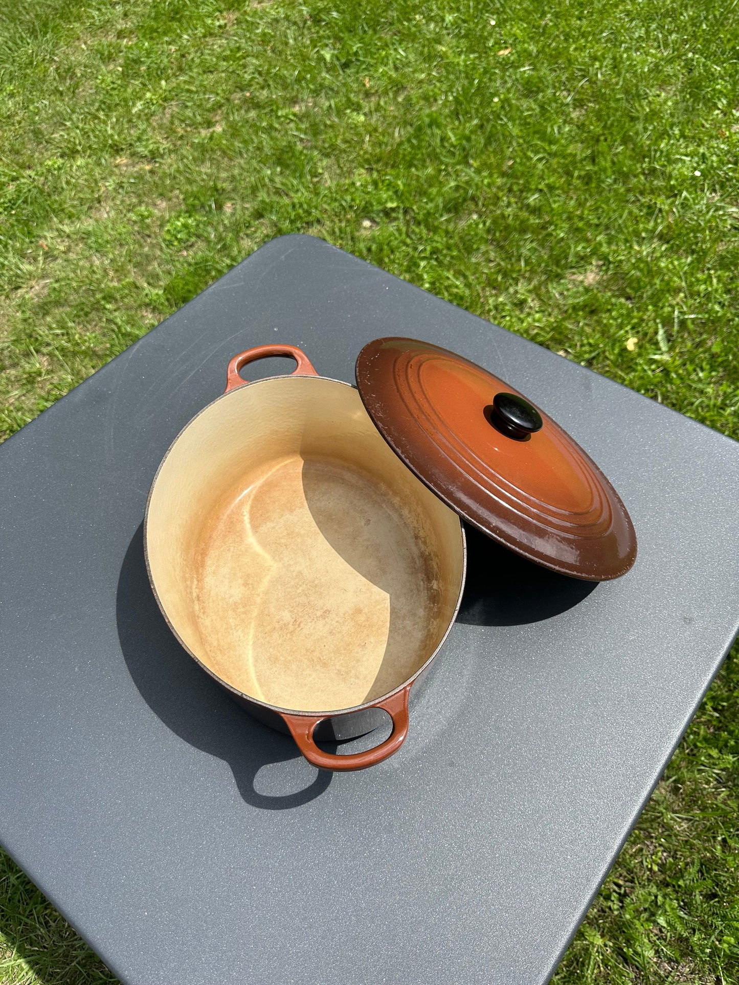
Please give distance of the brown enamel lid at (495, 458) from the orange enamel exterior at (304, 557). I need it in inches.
around 9.0 inches
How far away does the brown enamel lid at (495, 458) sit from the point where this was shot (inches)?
around 26.2 inches
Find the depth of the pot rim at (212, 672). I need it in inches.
around 24.5 inches
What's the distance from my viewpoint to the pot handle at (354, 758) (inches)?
around 24.4 inches
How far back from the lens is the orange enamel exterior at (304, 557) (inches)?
around 31.8 inches
